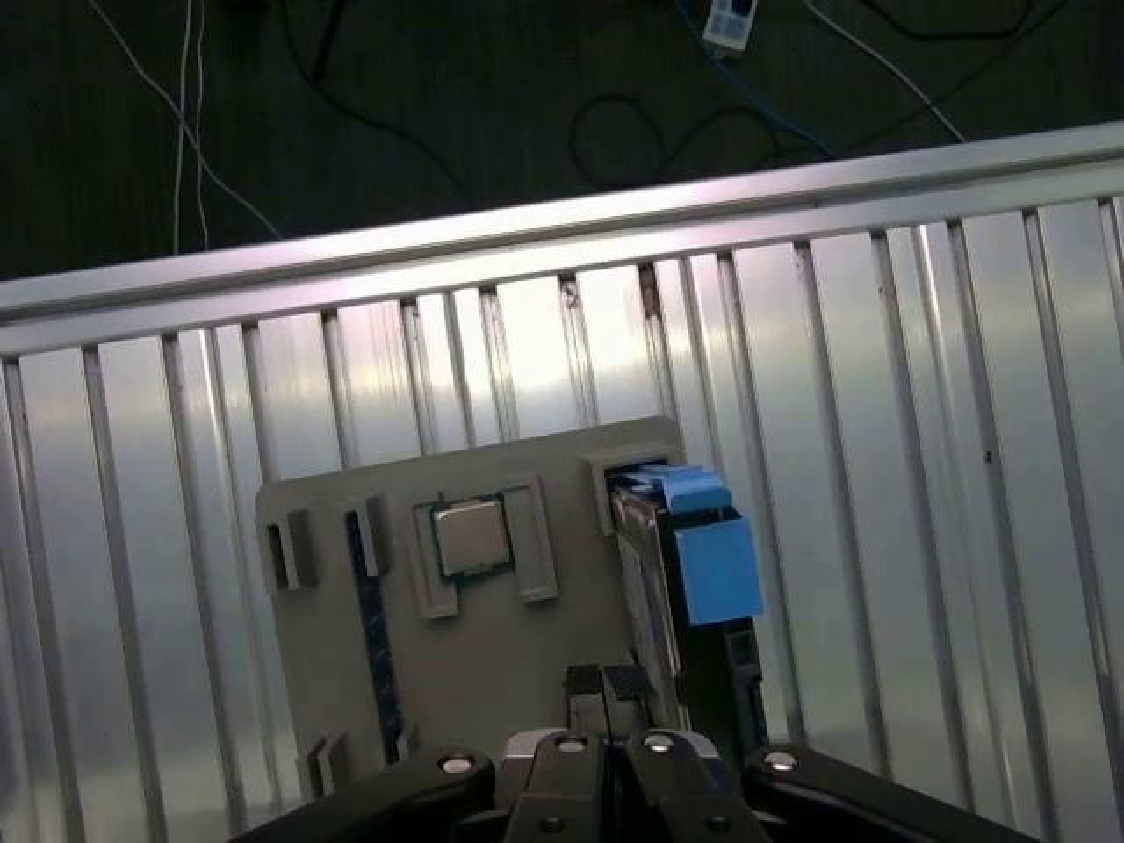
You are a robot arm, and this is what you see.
Along the camera's depth axis, is the disk closer or farther than the square chip?
[1] farther
[2] closer
=> 2
Is the square chip narrow enough for a 1.5 centimetres grip?
[1] No
[2] Yes
=> 1
Horizontal position check: is the square chip right or left of the disk in the image?
[1] left
[2] right
=> 1
